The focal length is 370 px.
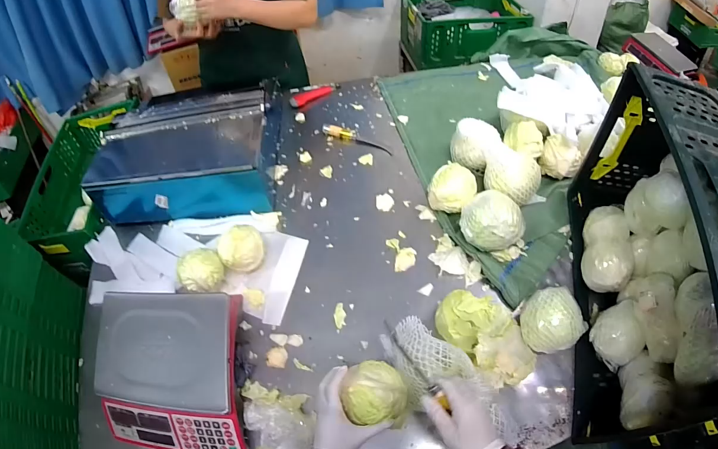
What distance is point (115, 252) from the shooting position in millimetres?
745

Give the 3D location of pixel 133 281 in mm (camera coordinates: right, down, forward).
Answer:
(-502, 148, 697)

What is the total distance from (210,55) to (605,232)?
1.15m

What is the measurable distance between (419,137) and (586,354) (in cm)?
67.0

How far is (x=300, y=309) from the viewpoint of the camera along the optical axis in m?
0.69

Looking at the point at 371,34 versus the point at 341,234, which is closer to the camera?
the point at 341,234

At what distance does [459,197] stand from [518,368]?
1.206 ft

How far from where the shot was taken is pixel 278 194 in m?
0.85

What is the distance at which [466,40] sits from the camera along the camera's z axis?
1449 millimetres

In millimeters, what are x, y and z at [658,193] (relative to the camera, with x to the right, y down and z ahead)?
(503, -28, 463)

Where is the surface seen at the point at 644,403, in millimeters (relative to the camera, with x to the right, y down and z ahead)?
(432, 315, 396)

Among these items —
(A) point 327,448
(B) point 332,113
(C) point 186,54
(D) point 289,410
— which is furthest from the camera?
(C) point 186,54

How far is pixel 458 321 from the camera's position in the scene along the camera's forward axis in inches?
25.58

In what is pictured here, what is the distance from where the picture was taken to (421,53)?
1.50m

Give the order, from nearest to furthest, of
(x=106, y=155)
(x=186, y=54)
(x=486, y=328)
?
1. (x=486, y=328)
2. (x=106, y=155)
3. (x=186, y=54)

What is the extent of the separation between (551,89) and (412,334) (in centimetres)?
76.9

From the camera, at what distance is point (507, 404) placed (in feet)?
1.84

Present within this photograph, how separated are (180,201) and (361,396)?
598 mm

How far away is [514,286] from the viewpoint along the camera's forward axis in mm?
674

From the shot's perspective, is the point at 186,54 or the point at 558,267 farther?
the point at 186,54

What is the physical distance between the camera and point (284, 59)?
3.263ft

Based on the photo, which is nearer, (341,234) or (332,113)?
(341,234)

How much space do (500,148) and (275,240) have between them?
528 millimetres
